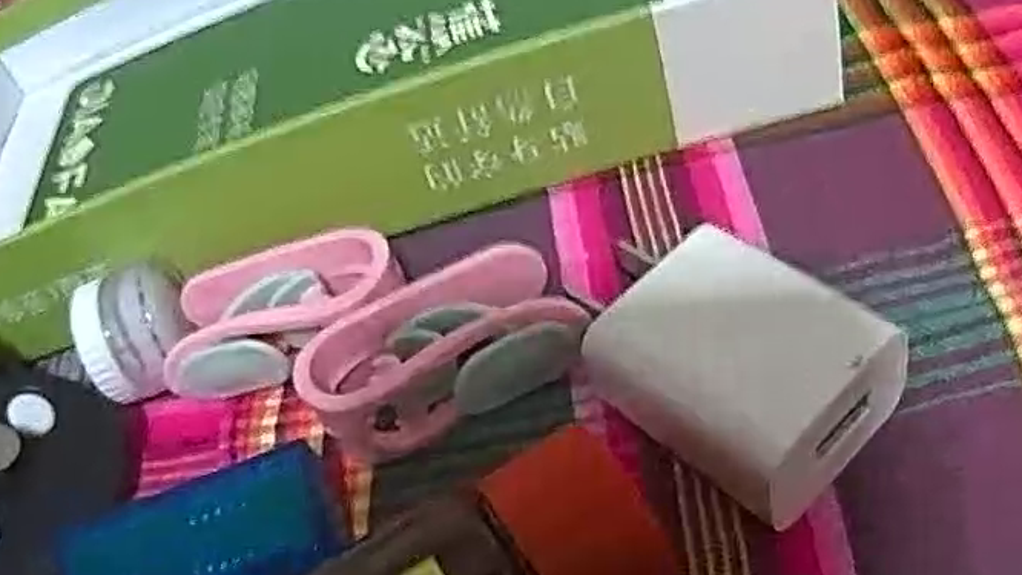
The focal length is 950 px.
**Question:** If you number the objects in this photo along a horizontal line so that the white charger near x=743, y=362 gets a larger number than the red lid, do you start counting from the left or right?
**Answer:** left

**Question:** Which is nearer to bumping into the bottom border of the picture: the white charger or the red lid?
**Answer:** the red lid

**Question:** Going to the white charger after the red lid, would the gripper head left or right?
**Answer:** right

